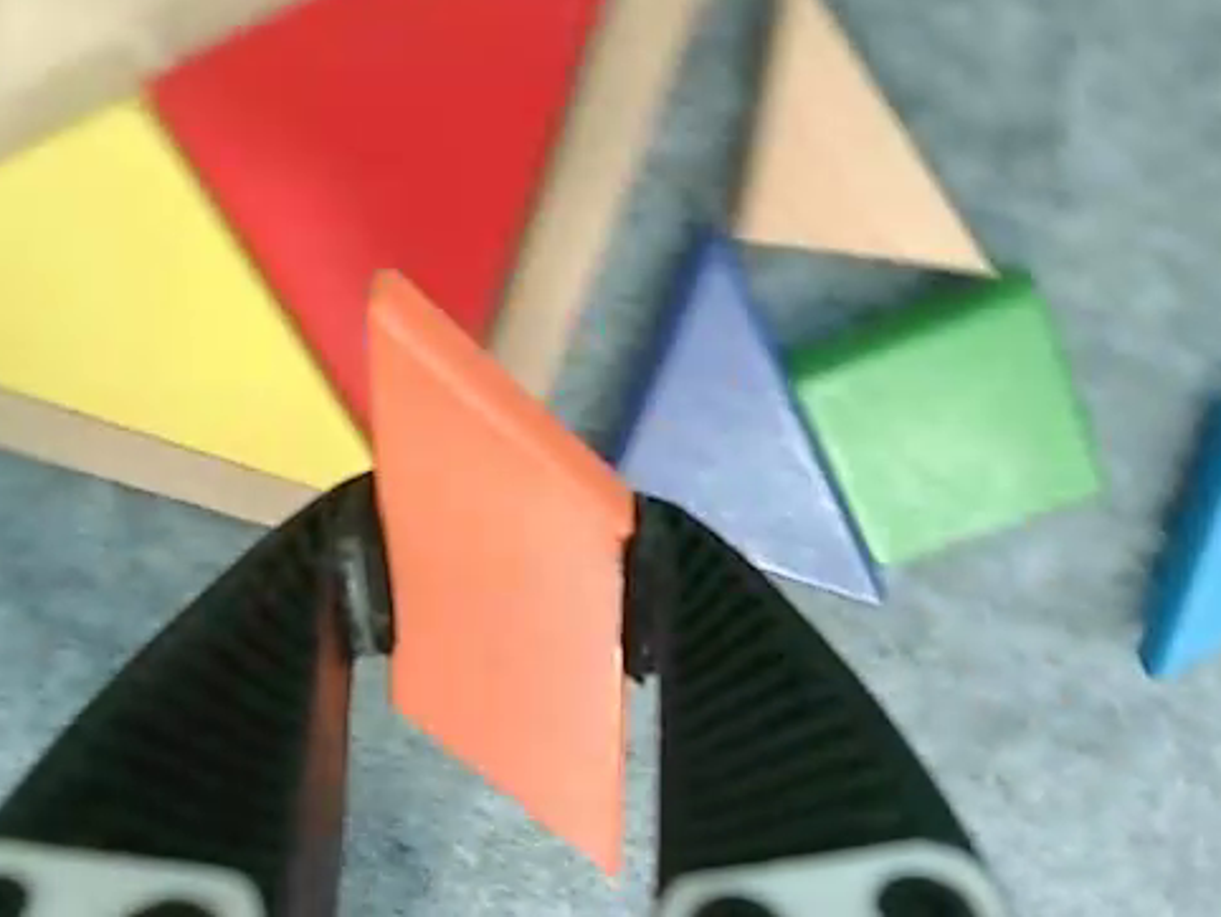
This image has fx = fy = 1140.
What distance is there between the blue triangle at <718, 442> and the green square at <943, 411>?
Answer:
3.1 cm
For my lab report, what is the width of the green square at <943, 411>?
Answer:
3.4 cm
Looking at this photo, what's the depth of the blue triangle at <718, 442>?
Answer:
16.2 cm
